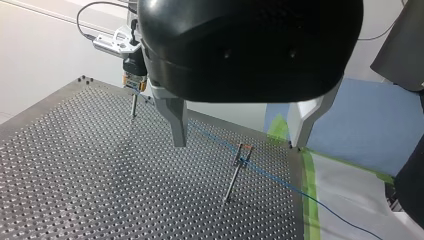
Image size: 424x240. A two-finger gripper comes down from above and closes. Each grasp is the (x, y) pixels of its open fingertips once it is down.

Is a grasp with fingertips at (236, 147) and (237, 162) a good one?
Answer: Yes

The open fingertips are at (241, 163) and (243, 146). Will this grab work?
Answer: Yes

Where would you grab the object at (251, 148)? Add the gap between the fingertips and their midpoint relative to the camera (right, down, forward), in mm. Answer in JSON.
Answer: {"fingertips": [[228, 152], [255, 157]], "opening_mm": 65, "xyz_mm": [60, 58, 684]}

